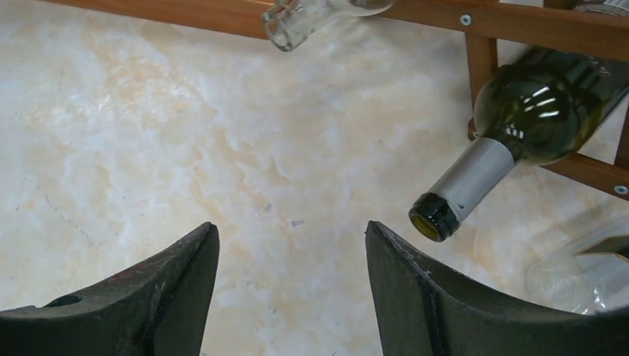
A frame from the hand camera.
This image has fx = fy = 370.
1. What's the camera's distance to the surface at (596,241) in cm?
30.7 cm
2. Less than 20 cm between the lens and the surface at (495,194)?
nope
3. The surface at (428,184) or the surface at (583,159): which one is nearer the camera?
the surface at (583,159)
